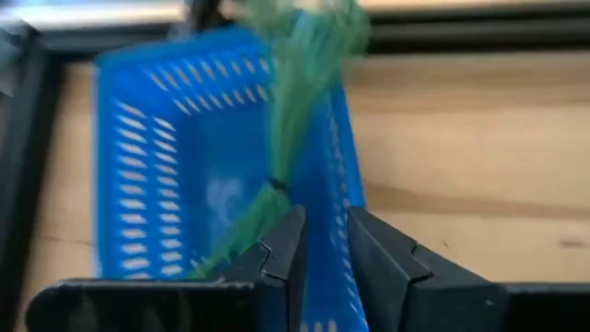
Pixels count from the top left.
What's the left-right and up-down distance between where the gripper is pointing and the small blue slotted basket at <182, 90>? Roughly is fine.
Answer: 8 cm left; 4 cm up
Along the line the hand is pointing, how far ahead of the fingertips does the small blue slotted basket at <182, 90> lie? Roughly is fine.
Answer: 8 cm
